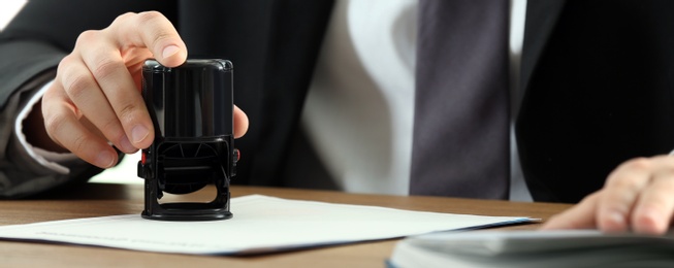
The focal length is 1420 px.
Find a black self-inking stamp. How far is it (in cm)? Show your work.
Pixel: (188, 138)
Endpoints: (186, 219), (192, 60)
Apparent size = sqrt((192 - 186)**2 + (219 - 60)**2) = 159 px
True size ~ 9.0 cm
Distance from the camera = focal length * true size / apparent size = 1420 * 9.0 / 159 = 80.4 cm
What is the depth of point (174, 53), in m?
0.800
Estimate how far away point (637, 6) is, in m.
1.082
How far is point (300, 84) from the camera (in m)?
1.162
